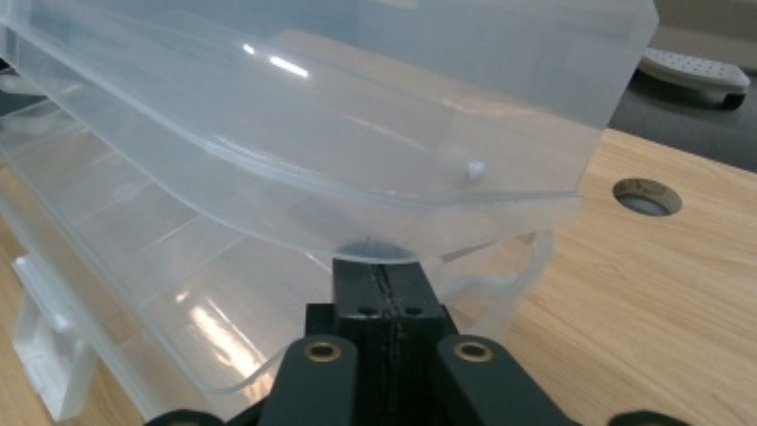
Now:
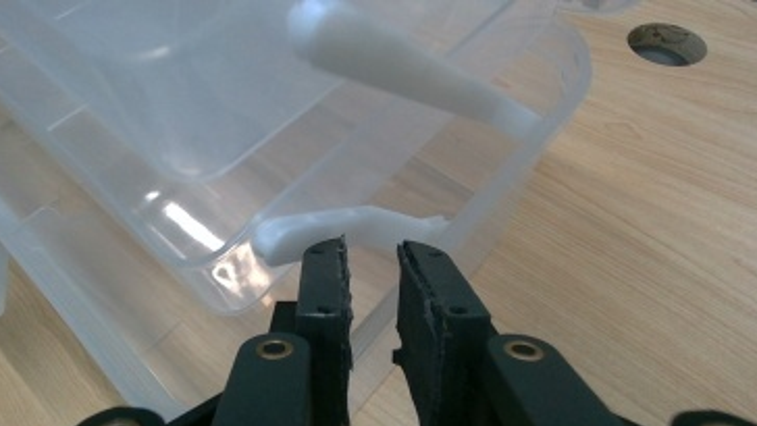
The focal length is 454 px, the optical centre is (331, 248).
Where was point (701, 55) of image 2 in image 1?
[678, 207]
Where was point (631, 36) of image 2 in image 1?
[616, 187]
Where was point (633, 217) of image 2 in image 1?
[618, 350]
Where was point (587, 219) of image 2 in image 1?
[577, 349]
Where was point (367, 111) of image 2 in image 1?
hidden
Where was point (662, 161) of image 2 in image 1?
[644, 300]
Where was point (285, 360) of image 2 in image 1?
on the gripper
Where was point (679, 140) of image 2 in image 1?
[659, 282]
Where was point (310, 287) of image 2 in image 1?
on the gripper
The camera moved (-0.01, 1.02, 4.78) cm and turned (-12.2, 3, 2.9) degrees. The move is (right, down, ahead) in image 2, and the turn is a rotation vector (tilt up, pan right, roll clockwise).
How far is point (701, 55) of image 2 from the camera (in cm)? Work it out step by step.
Match in image 1: (678, 207)
Lens distortion: small
With the camera's turn undone = (678, 207) rotated by (12.2, -3, -2.9) degrees = (652, 92)
Parallax in x = 652 - 701 = -49 px
Pixels from centre = 652 - 331 = 321 px
Depth = (focal length * move right - pixels from centre * move ahead) / parallax = (454 * (-0.01) - 321 * 4.78) / (-49) = (-4.54 - 1534.38) / (-49) = -1538.92 / (-49) = 31.4 cm
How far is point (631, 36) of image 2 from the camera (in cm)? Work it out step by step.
Match in image 1: (616, 187)
Lens distortion: small
With the camera's turn undone = (616, 187) rotated by (12.2, -3, -2.9) degrees = (593, 73)
Parallax in x = 593 - 631 = -38 px
Pixels from centre = 593 - 331 = 262 px
Depth = (focal length * move right - pixels from centre * move ahead) / parallax = (454 * (-0.01) - 262 * 4.78) / (-38) = (-4.54 - 1252.36) / (-38) = -1256.9 / (-38) = 33.1 cm
